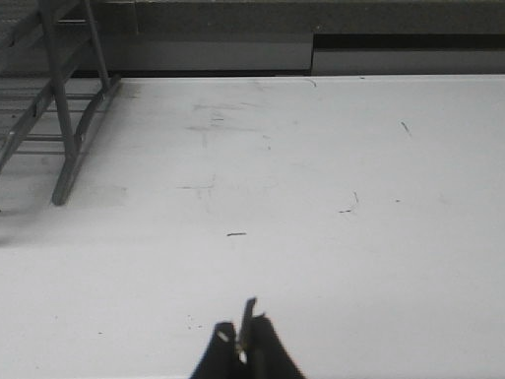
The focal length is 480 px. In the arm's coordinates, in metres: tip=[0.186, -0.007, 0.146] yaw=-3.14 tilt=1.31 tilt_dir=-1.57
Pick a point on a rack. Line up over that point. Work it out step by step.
Rack: pixel (1, 58)
Going straight down, the gripper lands: below the picture
Gap right in the picture ≈ -0.172 m
Gap up in the picture ≈ 0.275 m
Picture right, in the arm's axes = (cos(yaw), sin(yaw)) = (cos(-3.14), sin(-3.14)) = (-1.000, -0.002)
Picture up, in the arm's axes = (-sin(yaw), cos(yaw)) = (0.002, -1.000)
Move = gap right × picture right + gap up × picture up = -0.172 × (-1.000, -0.002) + 0.275 × (0.002, -1.000) = (0.173, -0.275) m
Goal = tip + move = (0.186, -0.007) + (0.173, -0.275) = (0.359, -0.282) m
Length of the move = √(0.173² + (-0.275)²) = 0.325 m
Lined up before the move (within 0.02 m)? 0.325 ≥ 0.02, so no
